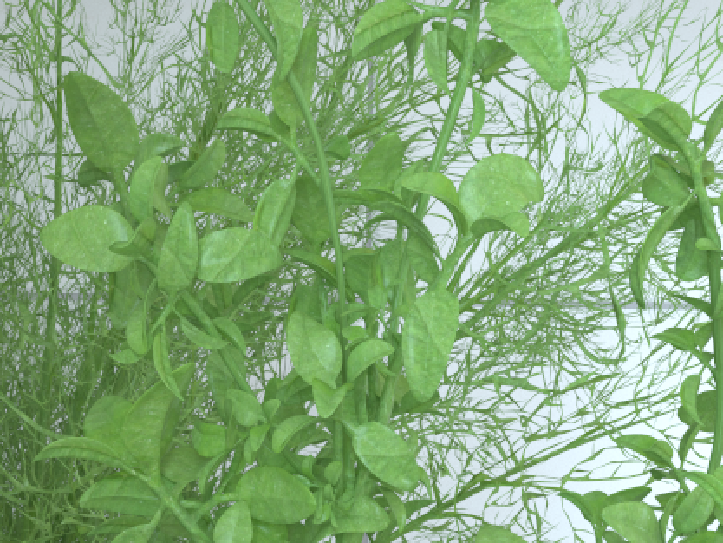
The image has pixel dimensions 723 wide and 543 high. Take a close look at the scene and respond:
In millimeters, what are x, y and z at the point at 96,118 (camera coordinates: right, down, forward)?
(-36, -21, 205)

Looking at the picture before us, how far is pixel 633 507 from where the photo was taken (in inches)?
7.7

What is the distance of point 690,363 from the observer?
2.32 ft

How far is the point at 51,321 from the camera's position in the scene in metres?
0.33

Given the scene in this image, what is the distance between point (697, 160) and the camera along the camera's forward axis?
0.20m

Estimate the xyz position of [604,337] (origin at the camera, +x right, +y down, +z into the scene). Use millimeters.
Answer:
(103, 29, 689)

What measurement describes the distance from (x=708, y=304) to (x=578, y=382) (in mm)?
150

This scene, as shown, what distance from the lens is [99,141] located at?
21 cm

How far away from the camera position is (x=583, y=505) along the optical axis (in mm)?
227

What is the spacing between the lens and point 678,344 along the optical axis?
21 centimetres

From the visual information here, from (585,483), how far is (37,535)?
14.1 inches

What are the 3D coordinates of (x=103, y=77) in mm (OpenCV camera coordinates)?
(-100, -76, 595)

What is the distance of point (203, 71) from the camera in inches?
13.8

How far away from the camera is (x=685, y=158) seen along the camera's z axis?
0.20 metres
